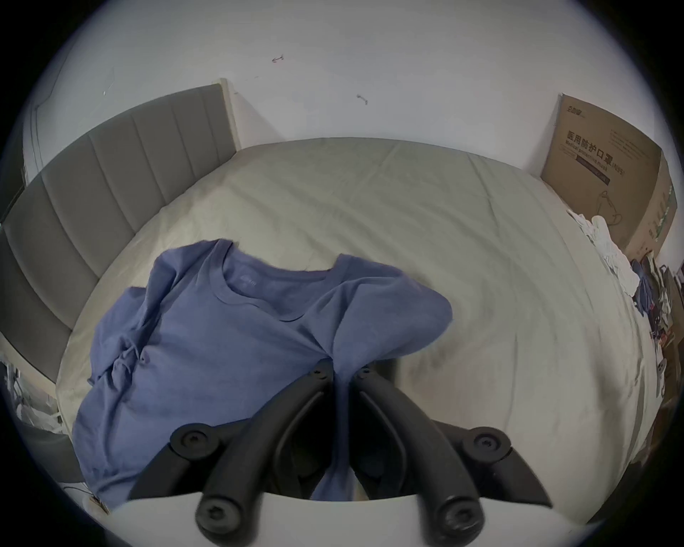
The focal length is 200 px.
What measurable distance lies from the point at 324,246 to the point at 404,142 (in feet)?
2.23

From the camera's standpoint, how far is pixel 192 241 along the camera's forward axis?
0.956 feet

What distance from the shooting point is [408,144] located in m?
0.64

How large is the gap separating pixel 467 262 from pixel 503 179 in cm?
50.7

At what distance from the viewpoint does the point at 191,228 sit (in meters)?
0.32

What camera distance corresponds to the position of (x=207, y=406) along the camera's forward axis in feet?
0.40

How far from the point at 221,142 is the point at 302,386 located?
3.130ft

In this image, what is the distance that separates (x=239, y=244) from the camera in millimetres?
271

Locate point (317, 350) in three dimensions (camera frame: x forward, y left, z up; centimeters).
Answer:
(15.2, 2.0, -6.0)

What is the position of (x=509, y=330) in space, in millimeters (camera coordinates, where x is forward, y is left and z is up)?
(164, -179, -61)

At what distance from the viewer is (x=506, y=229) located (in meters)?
0.28

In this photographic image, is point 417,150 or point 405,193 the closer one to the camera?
point 405,193

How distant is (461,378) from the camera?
14.2cm

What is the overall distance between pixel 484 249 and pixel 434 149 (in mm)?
568

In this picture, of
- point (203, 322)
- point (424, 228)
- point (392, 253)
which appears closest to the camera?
point (203, 322)

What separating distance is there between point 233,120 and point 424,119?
32.94 inches

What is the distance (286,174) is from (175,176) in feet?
1.39

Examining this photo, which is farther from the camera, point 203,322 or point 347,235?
point 347,235

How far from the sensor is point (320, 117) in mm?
672

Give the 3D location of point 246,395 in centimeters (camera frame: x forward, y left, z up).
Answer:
(13.1, 7.7, -9.7)

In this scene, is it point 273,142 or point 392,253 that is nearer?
point 392,253

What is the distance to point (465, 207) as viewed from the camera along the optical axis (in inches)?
12.68

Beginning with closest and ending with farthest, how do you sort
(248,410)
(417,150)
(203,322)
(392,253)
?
(248,410) < (203,322) < (392,253) < (417,150)
